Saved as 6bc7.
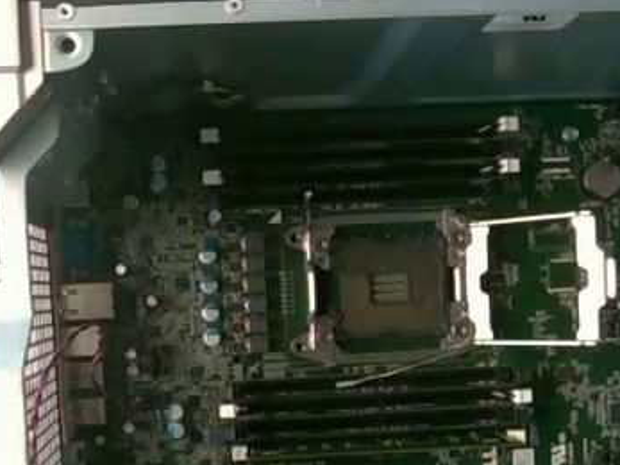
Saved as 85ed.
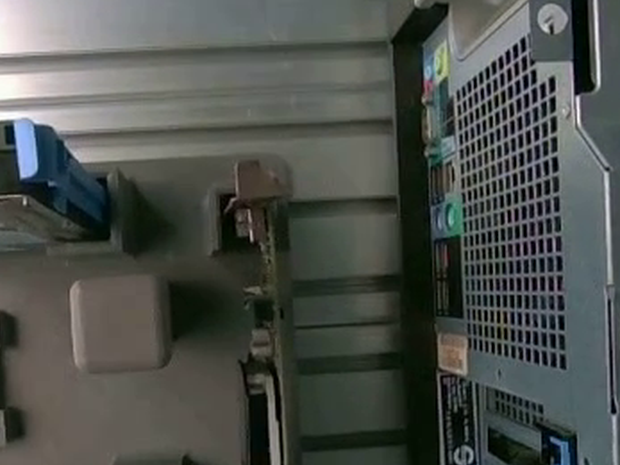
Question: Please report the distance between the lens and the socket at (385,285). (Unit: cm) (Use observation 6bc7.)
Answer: 36.6

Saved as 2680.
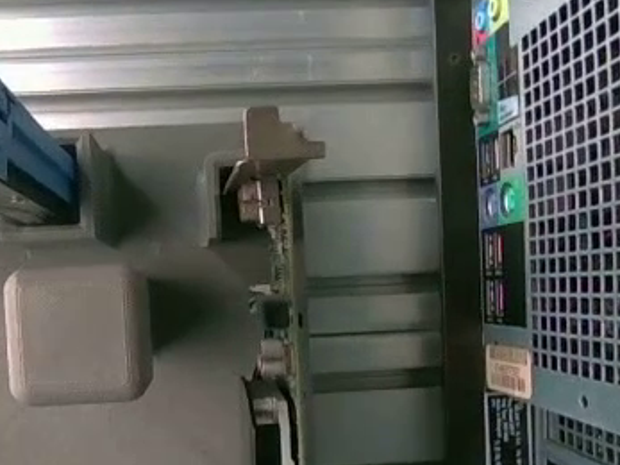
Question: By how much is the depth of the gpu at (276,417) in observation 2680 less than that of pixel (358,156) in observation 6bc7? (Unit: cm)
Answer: 16.1

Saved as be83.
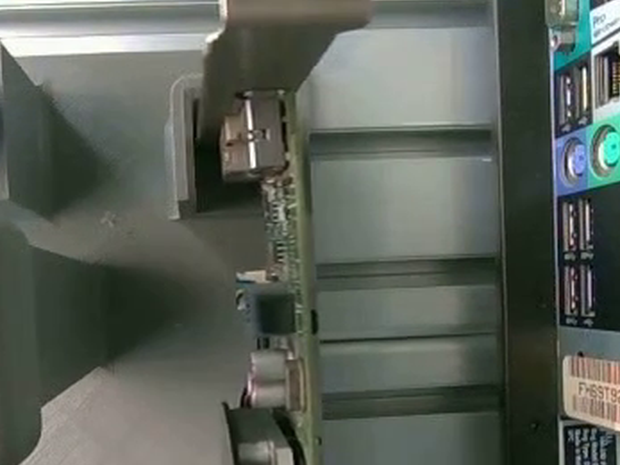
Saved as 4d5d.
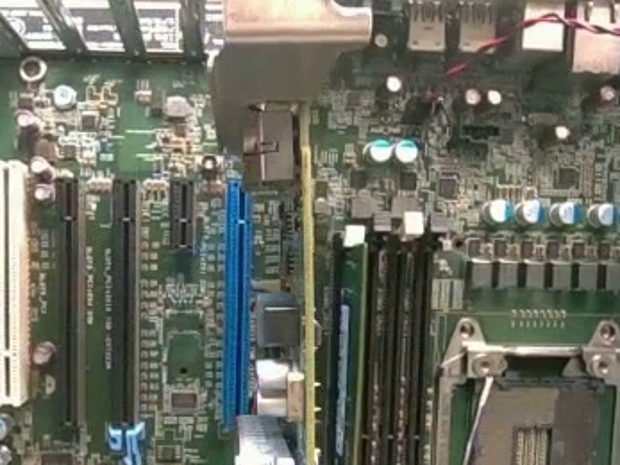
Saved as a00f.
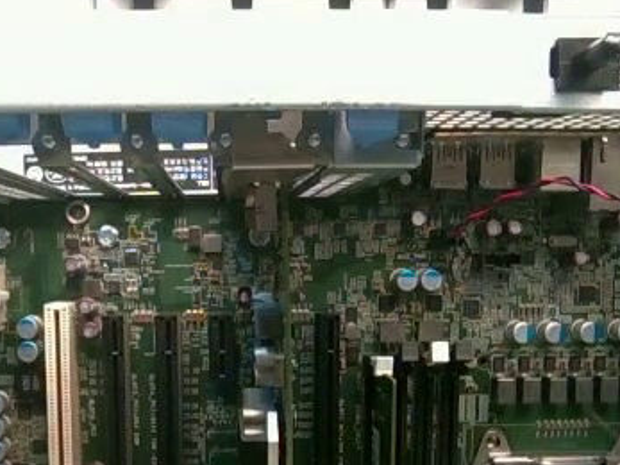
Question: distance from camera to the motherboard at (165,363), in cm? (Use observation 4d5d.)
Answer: 25.6

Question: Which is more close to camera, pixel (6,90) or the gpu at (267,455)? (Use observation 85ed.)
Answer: gpu at (267,455)

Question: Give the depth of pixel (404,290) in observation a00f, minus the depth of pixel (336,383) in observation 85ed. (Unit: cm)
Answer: -8.7

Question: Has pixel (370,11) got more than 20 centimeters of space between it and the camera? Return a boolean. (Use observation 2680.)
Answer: true

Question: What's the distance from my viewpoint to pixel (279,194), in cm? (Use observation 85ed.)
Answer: 23.5

